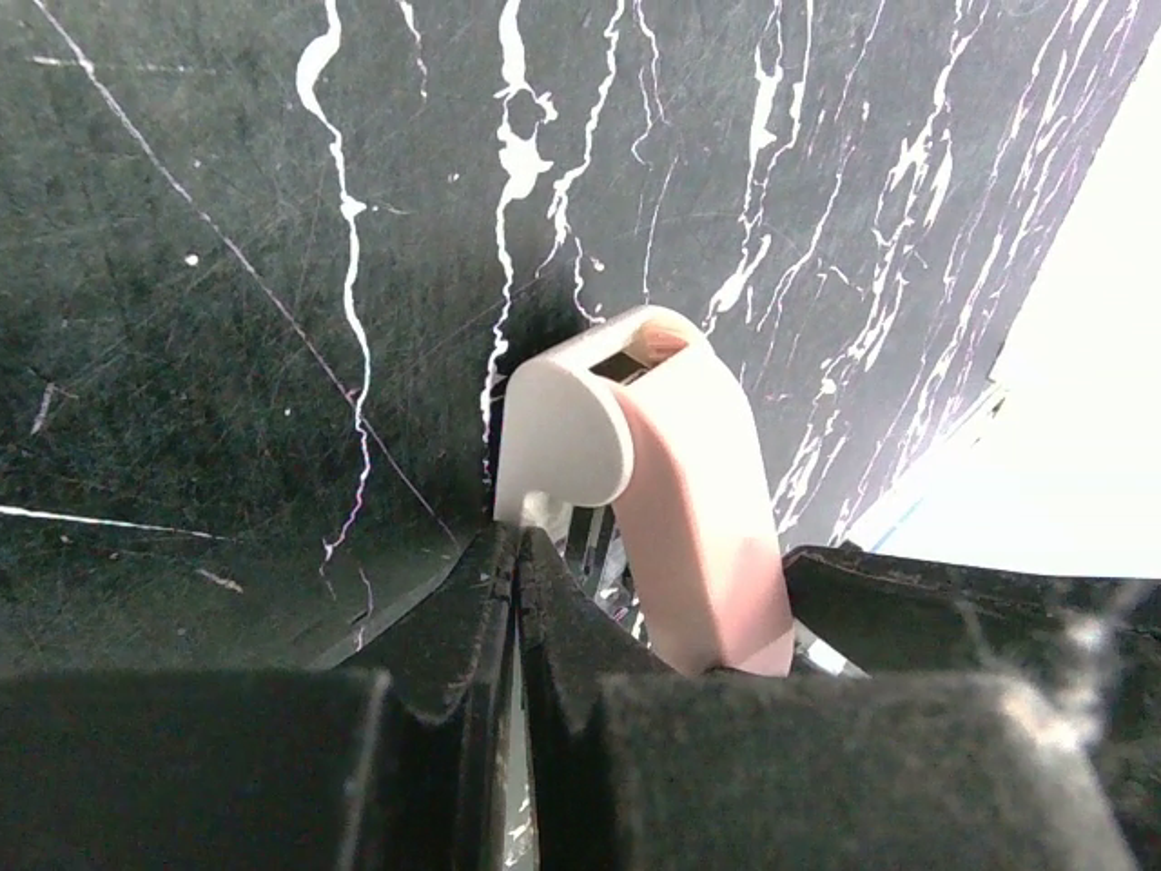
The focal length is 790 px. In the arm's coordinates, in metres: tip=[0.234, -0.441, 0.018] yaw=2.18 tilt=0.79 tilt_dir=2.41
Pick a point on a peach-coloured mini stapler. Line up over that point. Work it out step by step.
Peach-coloured mini stapler: at (628, 418)
Going straight down, the gripper lands at: (491, 519)
Offset right in the picture ≈ 0.007 m
Offset up in the picture ≈ 0.036 m
Picture right, in the arm's axes = (cos(yaw), sin(yaw)) = (cos(2.18), sin(2.18)) = (-0.572, 0.820)
Picture up, in the arm's axes = (-sin(yaw), cos(yaw)) = (-0.820, -0.572)
Move = offset right × picture right + offset up × picture up = 0.007 × (-0.572, 0.820) + 0.036 × (-0.820, -0.572) = (-0.034, -0.015) m
Goal = tip + move = (0.234, -0.441) + (-0.034, -0.015) = (0.200, -0.456) m
Length of the move = √((-0.034)² + (-0.015)²) = 0.037 m
Already lined up (within 0.02 m)? 0.037 ≥ 0.02, so no
